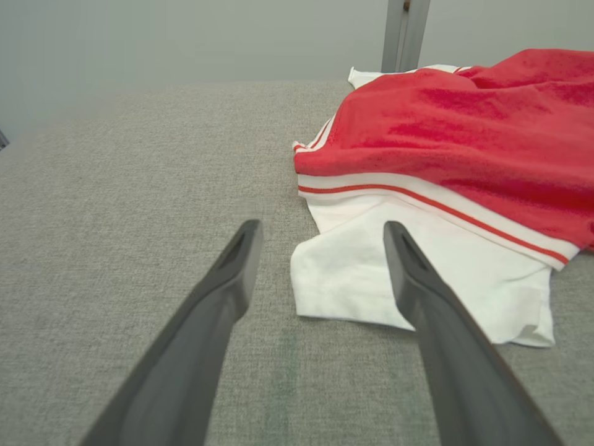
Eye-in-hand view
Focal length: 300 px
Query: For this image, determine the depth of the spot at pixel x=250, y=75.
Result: The spot at pixel x=250, y=75 sits about 664 mm away.
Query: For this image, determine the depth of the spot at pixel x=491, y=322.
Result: The spot at pixel x=491, y=322 sits about 136 mm away.
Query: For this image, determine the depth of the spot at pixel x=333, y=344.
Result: The spot at pixel x=333, y=344 sits about 141 mm away.
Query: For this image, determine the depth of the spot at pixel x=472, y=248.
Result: The spot at pixel x=472, y=248 sits about 161 mm away.
